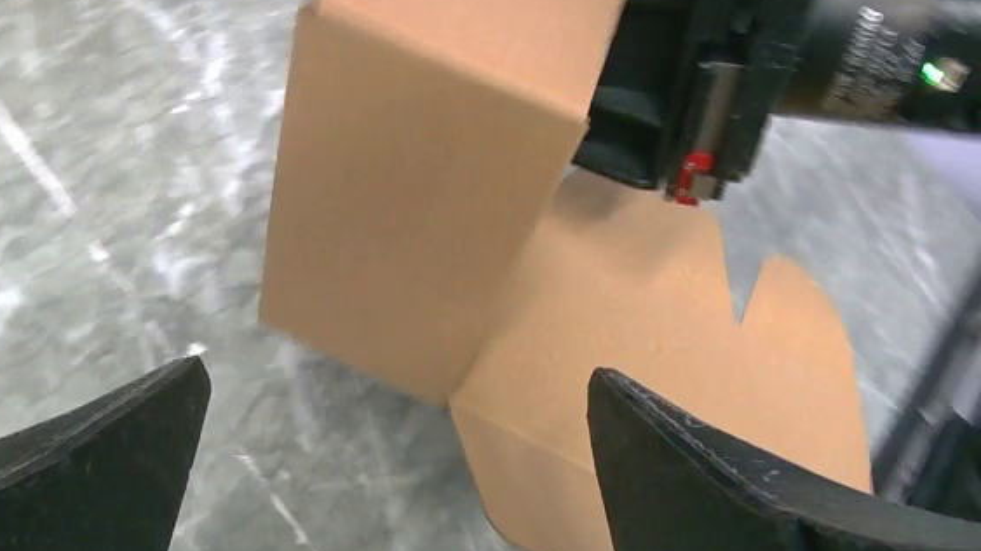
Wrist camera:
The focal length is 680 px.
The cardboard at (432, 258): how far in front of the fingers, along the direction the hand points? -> About 0.035 m, forward only.
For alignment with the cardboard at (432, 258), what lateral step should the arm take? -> 0.008 m right, more or less.
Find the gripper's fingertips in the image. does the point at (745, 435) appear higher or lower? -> The point at (745, 435) is lower in the image.
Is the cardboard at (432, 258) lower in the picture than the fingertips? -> No.
